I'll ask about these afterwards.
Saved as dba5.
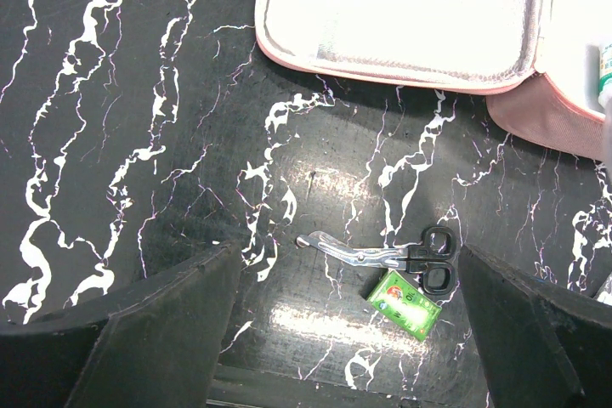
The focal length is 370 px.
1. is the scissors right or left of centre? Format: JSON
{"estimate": "right"}
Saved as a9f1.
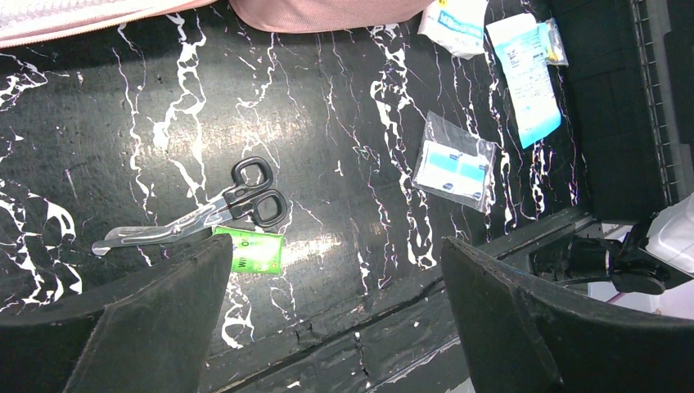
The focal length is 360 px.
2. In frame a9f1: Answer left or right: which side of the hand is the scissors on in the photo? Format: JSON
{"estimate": "left"}
